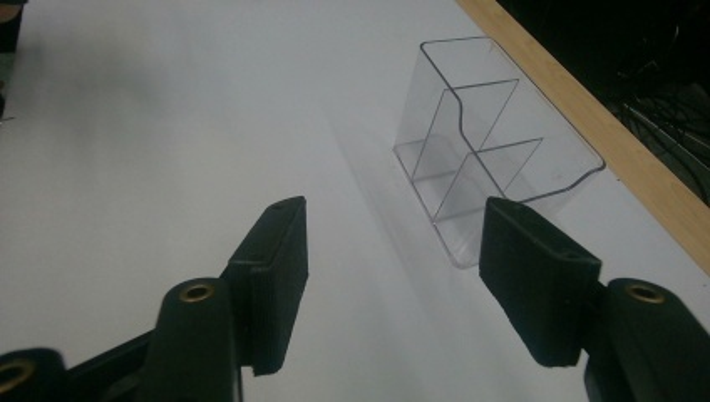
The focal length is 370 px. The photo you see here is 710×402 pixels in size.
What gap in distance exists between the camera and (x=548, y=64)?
19.24 inches

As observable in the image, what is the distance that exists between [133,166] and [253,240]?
0.259 meters

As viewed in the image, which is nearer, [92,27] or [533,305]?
[533,305]

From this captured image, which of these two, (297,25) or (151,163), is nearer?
(151,163)

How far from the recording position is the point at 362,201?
0.294 metres

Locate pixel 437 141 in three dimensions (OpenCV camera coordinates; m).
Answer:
(0.058, -0.041, 0.254)

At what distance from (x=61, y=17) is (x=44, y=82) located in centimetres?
10.3

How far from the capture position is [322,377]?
216mm

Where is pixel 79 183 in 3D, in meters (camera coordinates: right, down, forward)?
(-0.204, -0.013, 0.268)

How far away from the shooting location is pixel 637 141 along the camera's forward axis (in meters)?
0.416

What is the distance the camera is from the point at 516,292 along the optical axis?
82mm

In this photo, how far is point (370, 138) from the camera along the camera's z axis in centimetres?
33.5

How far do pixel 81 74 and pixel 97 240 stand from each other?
0.184 meters

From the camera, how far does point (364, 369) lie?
222 mm

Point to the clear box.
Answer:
(493, 143)

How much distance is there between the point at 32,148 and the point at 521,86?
0.368 metres

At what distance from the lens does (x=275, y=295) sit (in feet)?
0.222

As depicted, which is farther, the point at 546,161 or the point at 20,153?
the point at 20,153
